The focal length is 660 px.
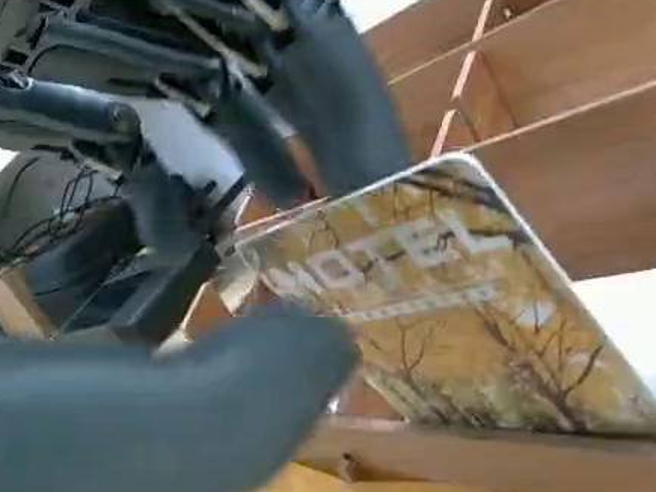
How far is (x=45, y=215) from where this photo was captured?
83.1 cm

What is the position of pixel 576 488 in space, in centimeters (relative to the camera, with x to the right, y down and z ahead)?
(4.1, 4.0, 10.9)

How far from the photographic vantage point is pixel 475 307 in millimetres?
97

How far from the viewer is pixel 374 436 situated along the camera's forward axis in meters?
0.136

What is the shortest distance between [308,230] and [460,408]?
0.046 m

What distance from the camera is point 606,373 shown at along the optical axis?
96 millimetres

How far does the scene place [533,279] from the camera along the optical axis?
89 mm

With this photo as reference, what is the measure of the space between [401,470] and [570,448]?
43mm

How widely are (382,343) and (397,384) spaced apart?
0.042ft

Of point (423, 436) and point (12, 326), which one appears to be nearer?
point (423, 436)

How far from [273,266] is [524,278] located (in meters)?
0.041

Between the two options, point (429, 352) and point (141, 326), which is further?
point (141, 326)

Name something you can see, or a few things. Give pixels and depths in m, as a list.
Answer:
- hotel card (454, 313): 0.100 m

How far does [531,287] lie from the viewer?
3.55 inches

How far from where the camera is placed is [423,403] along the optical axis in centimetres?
12.4

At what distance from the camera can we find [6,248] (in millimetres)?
833

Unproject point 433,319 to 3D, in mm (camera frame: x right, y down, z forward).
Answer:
(16, 11, 103)

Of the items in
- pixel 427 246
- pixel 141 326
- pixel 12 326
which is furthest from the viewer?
pixel 12 326
